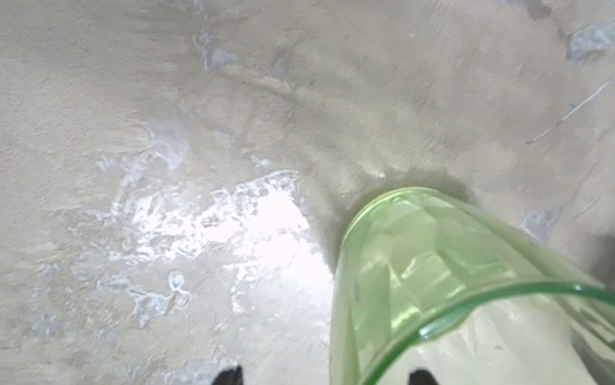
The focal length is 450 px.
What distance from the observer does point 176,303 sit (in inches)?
7.48

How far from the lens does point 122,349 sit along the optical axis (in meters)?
0.20

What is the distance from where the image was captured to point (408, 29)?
0.16 meters

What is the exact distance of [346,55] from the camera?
16.2cm

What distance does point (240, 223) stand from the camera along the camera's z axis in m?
0.18

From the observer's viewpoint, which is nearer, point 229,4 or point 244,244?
point 229,4

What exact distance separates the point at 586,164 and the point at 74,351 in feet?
0.73

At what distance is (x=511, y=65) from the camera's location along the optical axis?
16.6 centimetres

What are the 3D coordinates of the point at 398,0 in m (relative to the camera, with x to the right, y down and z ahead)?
(0.033, -0.066, 0.157)

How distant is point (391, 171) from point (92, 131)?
113mm

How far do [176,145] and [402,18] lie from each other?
9.5 centimetres

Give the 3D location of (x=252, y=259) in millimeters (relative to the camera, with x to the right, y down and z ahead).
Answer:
(-22, 24, 186)

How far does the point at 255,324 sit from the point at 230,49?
0.11 m

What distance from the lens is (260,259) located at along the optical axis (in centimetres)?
18.6

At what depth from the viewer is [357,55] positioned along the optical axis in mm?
162

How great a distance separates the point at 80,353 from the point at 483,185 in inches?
6.95

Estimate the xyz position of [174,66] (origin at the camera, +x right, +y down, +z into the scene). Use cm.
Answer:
(-4.8, -4.3, 16.1)

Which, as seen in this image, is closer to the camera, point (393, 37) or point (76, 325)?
point (393, 37)

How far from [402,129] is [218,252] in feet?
0.28

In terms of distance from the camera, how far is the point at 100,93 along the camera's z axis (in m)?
0.16
